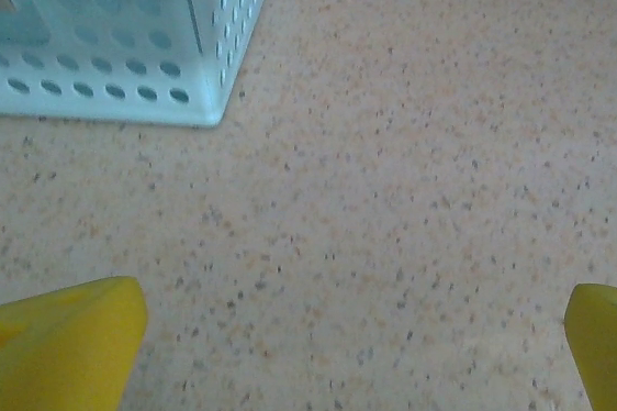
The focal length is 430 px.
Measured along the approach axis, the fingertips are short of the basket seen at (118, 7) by 3.6in.
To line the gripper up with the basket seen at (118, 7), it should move 3.4in left and 1.9in up.
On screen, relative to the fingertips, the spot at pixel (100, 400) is lower.
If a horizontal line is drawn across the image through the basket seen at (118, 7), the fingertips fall below it.
